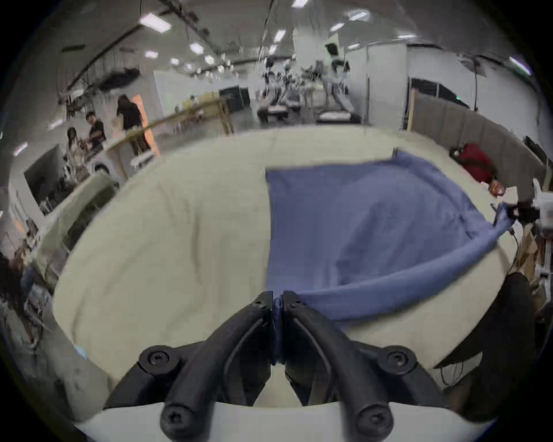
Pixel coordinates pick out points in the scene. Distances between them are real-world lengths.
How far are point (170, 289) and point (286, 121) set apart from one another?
3.637 meters

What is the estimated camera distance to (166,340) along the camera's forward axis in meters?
0.146

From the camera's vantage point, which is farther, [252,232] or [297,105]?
[297,105]

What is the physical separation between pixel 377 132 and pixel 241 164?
0.820 meters

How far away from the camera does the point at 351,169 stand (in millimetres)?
390

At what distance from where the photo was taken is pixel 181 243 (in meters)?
0.274

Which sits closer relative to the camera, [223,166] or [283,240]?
[283,240]

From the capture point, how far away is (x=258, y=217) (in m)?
0.305

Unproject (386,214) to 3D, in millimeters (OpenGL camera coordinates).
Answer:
(202, 13, -261)

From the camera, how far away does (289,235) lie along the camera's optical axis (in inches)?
10.26

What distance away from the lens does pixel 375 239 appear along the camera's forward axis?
0.229 meters

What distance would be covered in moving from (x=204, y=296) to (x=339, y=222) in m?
0.238

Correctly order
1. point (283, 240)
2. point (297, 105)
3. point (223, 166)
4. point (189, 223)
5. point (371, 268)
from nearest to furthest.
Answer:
point (371, 268) < point (283, 240) < point (189, 223) < point (223, 166) < point (297, 105)

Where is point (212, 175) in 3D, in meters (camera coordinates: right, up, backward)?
(-0.204, 0.145, -0.478)

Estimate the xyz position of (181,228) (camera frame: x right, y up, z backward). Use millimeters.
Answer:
(-199, -14, -306)

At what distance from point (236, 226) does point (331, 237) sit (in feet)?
0.549

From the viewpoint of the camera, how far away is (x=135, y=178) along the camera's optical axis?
0.659 metres

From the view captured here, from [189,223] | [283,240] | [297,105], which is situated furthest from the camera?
[297,105]

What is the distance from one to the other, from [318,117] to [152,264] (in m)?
2.639

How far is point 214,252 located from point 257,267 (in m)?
0.081

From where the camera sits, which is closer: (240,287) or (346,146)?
(240,287)

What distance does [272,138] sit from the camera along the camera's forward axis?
725 mm

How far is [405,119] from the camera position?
174.4cm
